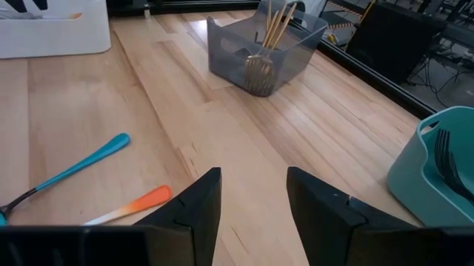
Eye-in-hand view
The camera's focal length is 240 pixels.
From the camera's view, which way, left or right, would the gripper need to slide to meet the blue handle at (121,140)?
left

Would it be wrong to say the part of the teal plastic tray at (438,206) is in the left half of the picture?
yes

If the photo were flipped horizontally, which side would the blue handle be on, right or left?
right

